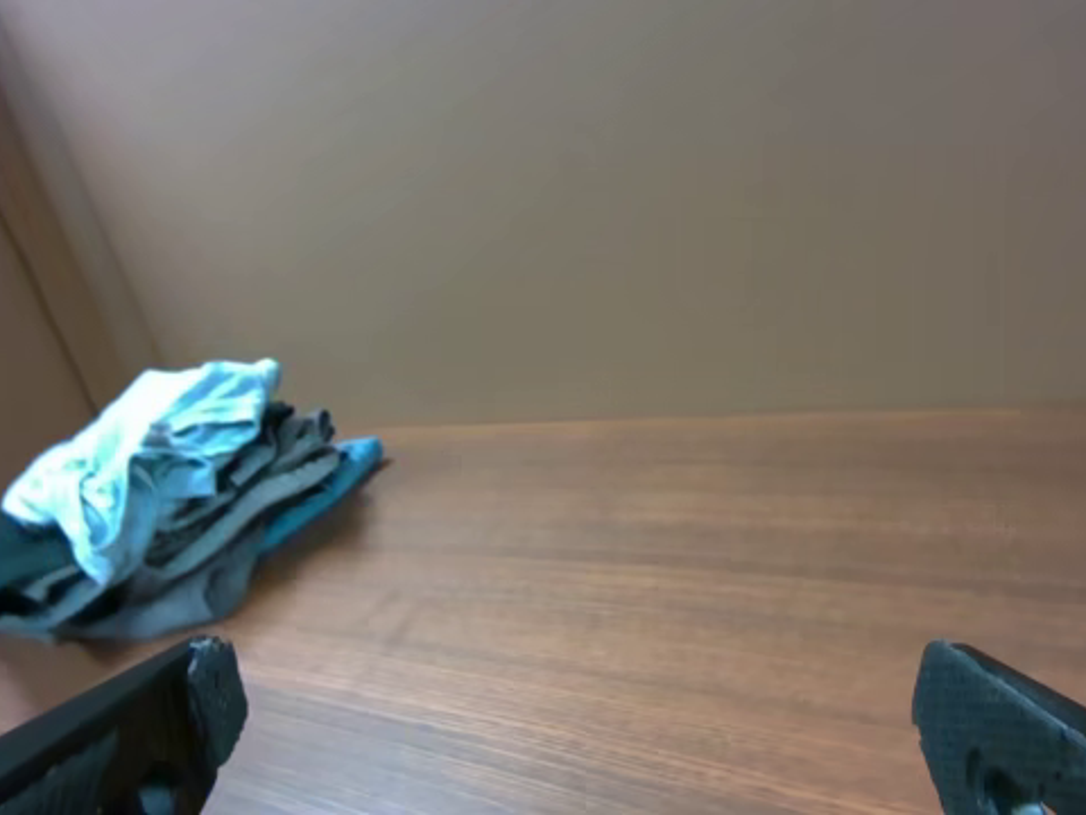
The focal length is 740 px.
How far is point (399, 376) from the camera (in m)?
0.82
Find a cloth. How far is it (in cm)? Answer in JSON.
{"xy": [141, 462], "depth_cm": 52.7}
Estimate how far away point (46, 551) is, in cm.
52.0
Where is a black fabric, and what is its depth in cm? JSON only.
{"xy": [10, 553], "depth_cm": 52.4}
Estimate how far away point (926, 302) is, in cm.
54.2
